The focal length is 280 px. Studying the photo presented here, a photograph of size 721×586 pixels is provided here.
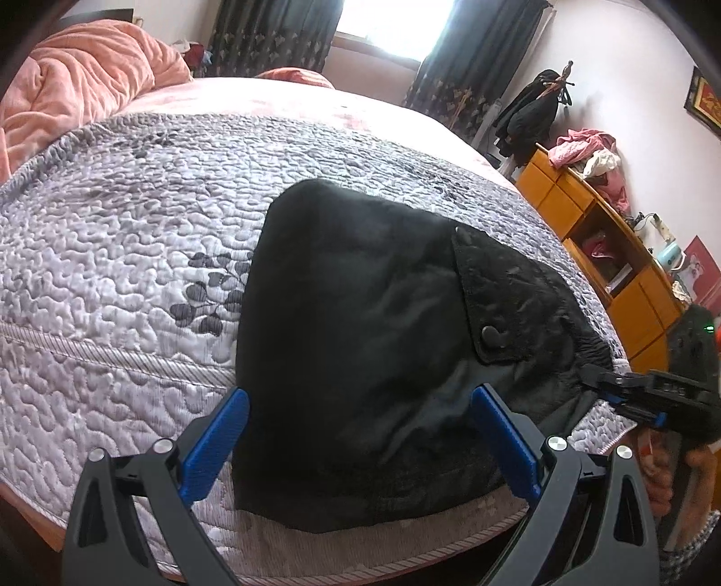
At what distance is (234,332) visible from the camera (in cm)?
21.2

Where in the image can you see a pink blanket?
[81, 81]

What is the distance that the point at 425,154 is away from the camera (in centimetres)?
65.9

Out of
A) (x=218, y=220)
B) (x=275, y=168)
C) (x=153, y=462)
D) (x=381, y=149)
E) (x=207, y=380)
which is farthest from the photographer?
(x=381, y=149)

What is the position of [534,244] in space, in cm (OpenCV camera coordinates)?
(40.4, -14.3, 53.3)

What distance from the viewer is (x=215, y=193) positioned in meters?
0.30

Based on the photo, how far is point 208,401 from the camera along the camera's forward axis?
0.579 feet

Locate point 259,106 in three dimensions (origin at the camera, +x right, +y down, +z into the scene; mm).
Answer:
(-266, -539, 567)

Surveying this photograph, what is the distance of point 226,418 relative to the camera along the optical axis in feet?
0.29

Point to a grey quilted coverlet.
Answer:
(135, 235)

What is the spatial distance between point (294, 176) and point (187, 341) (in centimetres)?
29.4

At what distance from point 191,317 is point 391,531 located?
23.6cm

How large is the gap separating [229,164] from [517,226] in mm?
606

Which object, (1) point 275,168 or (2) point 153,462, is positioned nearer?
(2) point 153,462

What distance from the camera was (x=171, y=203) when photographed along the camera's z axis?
0.27 metres

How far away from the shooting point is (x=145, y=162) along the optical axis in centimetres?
29.7

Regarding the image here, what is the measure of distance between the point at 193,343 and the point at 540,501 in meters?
0.23

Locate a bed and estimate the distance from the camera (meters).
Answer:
(316,97), 0.772 meters

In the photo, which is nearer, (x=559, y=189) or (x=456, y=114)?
(x=559, y=189)

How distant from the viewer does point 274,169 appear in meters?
0.38
